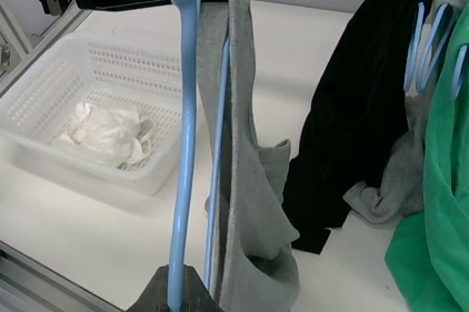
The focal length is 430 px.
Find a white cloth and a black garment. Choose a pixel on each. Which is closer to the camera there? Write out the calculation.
White cloth: pixel (109, 137), depth ≈ 70.7 cm
Black garment: pixel (357, 120), depth ≈ 61.1 cm
Comparison: 61.1 < 70.7
Answer: black garment
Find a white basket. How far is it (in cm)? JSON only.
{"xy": [100, 70], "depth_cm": 84.0}
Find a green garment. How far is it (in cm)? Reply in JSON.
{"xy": [460, 257], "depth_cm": 40.6}
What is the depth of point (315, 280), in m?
0.566
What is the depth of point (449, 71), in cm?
28.6
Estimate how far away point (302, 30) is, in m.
0.837
